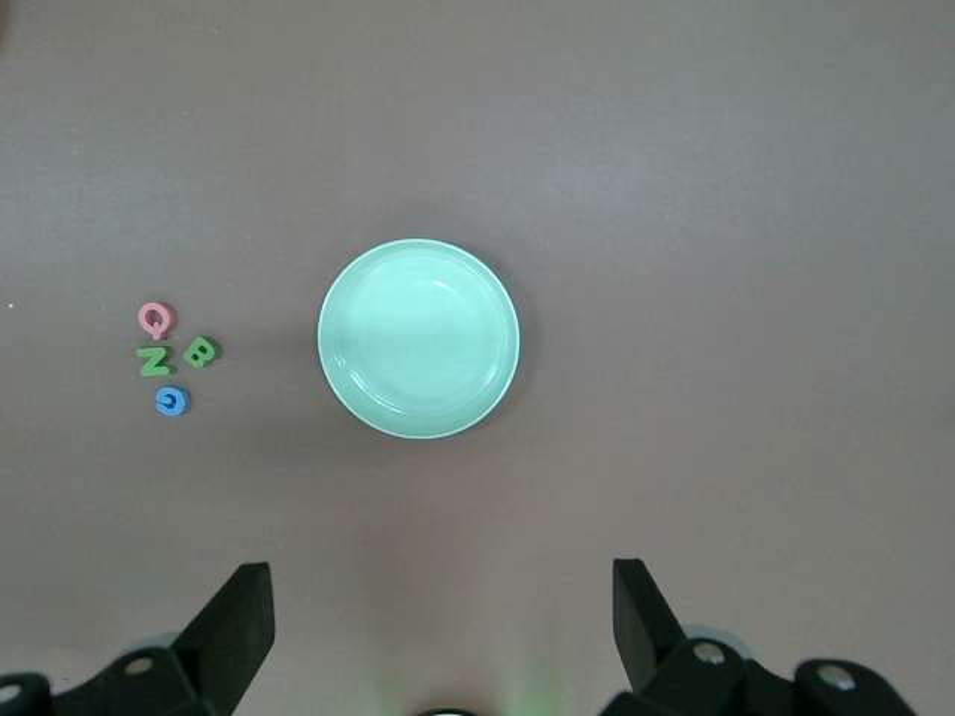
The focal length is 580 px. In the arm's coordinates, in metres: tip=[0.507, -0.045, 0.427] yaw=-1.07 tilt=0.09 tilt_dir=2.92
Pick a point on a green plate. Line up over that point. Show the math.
Green plate: pixel (420, 334)
Going straight down, the gripper lands at: (490, 343)
Gap right in the picture ≈ -0.070 m
Gap up in the picture ≈ 0.009 m
Picture right, in the arm's axes = (cos(yaw), sin(yaw)) = (cos(-1.07), sin(-1.07)) = (0.480, -0.877)
Picture up, in the arm's axes = (-sin(yaw), cos(yaw)) = (0.877, 0.480)
Move = gap right · picture right + gap up · picture up = -0.070 · (0.480, -0.877) + 0.009 · (0.877, 0.480) = (-0.026, 0.066) m
Target = tip + move = (0.507, -0.045) + (-0.026, 0.066) = (0.481, 0.021) m
Distance to move = √((-0.026)² + 0.066²) = 0.071 m
Already lined up (within 0.02 m)? 0.071 ≥ 0.02, so no
